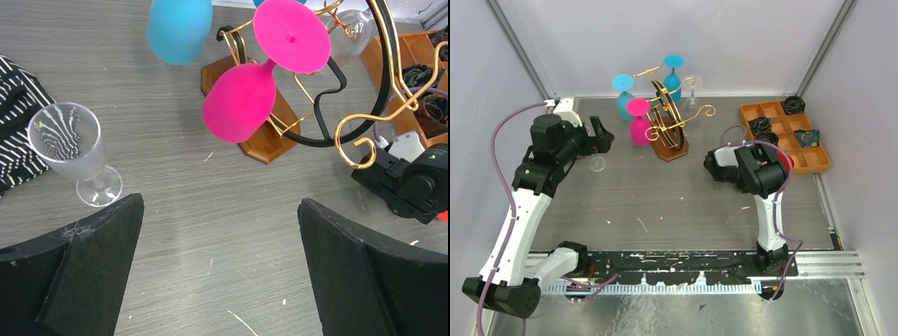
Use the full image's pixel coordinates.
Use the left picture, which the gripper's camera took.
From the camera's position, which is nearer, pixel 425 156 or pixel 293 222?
pixel 425 156

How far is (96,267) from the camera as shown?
0.312 feet

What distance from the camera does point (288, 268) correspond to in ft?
1.51

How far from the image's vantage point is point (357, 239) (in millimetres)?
87

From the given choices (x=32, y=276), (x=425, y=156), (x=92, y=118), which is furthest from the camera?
(x=425, y=156)

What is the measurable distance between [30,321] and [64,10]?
1.840 feet

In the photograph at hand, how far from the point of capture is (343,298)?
0.308 feet

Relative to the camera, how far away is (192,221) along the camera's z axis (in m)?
0.44

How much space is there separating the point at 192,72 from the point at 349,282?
19.06 inches

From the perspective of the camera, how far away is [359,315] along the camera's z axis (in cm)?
8.3

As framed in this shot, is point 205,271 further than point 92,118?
Yes

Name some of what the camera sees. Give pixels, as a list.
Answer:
- pink wine glass [241,102]
- clear glass [66,139]

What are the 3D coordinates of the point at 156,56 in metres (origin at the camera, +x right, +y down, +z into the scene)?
(-0.125, -0.206, 0.497)

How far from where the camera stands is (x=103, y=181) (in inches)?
16.32

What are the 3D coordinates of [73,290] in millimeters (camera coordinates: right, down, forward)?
(-45, 36, 81)

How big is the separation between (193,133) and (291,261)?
27.8cm

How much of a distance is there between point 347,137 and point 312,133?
7.05 inches

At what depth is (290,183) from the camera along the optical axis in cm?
50.7
